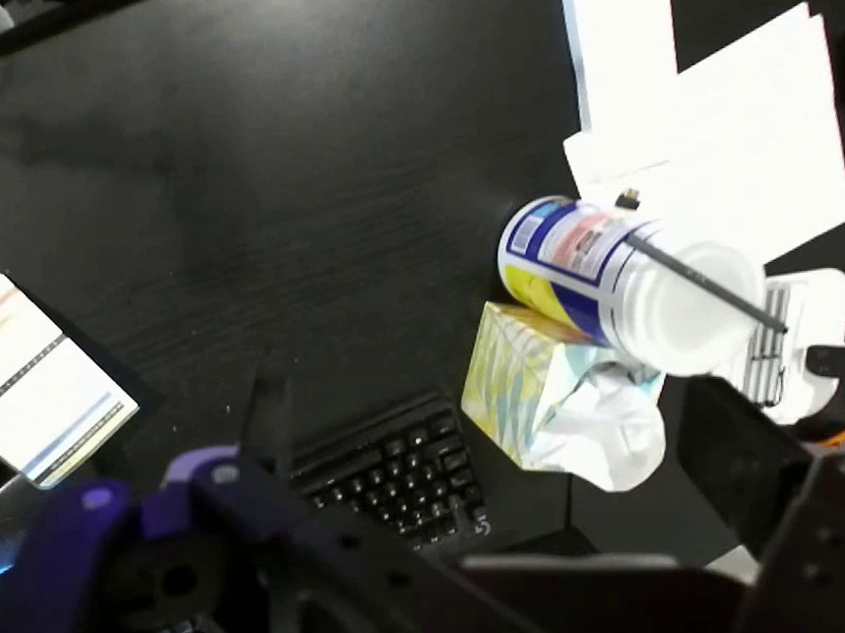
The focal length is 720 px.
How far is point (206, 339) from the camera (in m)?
0.619
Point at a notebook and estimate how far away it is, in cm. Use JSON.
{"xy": [15, 377], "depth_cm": 56.3}
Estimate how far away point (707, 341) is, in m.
0.499
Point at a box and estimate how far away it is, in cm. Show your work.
Position in the image: (508, 381)
Opposite edges: (550, 472), (583, 342)
Size in pixels = √((583 - 550)² + (472 - 342)²) = 134 px
Physical size ≈ 11.0 cm
Depth = focal length · physical size / size in pixels = 720 · 11.0 / 134 = 59.1 cm
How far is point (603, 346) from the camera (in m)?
0.582
